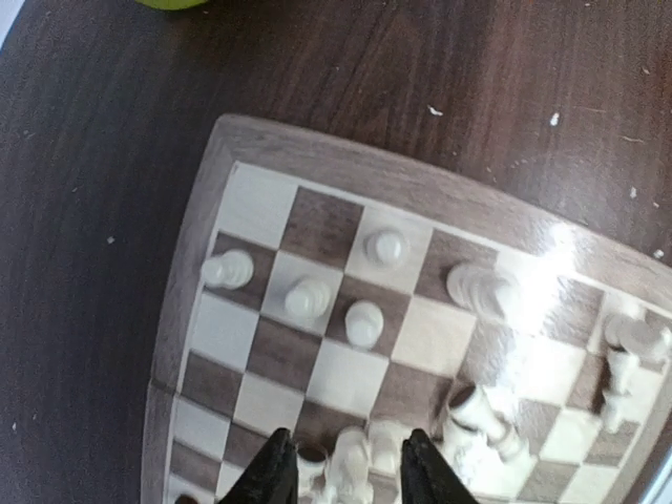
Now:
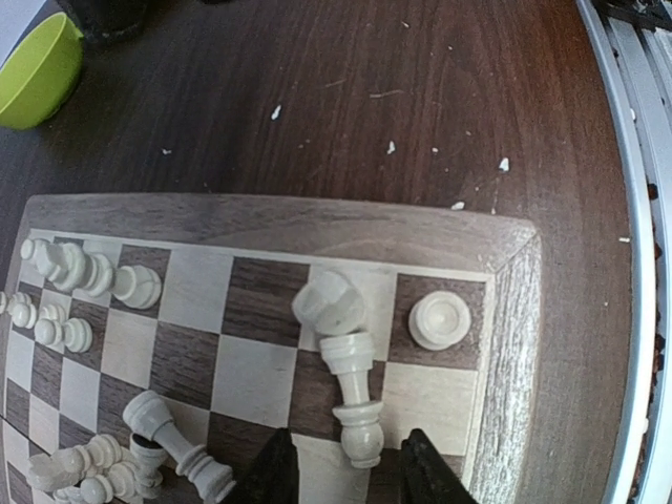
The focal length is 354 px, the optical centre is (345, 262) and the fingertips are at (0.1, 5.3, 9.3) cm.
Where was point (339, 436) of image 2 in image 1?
[598, 411]
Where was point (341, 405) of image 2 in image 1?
[611, 394]
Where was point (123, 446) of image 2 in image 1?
[406, 427]
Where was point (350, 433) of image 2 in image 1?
[610, 410]
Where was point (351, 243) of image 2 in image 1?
[630, 282]
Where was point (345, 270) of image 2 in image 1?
[623, 300]
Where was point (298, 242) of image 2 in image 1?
[602, 273]
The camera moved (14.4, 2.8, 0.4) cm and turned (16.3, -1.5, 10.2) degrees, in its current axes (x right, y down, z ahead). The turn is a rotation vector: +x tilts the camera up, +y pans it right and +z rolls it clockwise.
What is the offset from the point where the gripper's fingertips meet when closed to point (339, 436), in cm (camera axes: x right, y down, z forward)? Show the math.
In image 1: (598, 411)
Lens distortion: too large to triangulate
Estimated depth ~ 10.9 cm
Right of the camera ~ -0.2 cm
Down from the camera ~ 5.8 cm
Offset = (right, down, depth) - fingertips = (-0.2, 5.8, 10.9) - (0.1, 5.3, 9.3) = (-0.3, 0.5, 1.6) cm
Between the fingers? maybe
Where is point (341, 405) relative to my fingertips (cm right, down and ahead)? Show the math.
In image 1: (611, 394)
Lens distortion: too large to triangulate
Estimated depth ~ 10.3 cm
Right of the camera ~ -0.1 cm
Down from the camera ~ 4.4 cm
Offset = (right, down, depth) - fingertips = (-0.1, 4.4, 10.3) - (0.1, 5.3, 9.3) = (-0.2, -0.9, 1.0) cm
Between the fingers? maybe
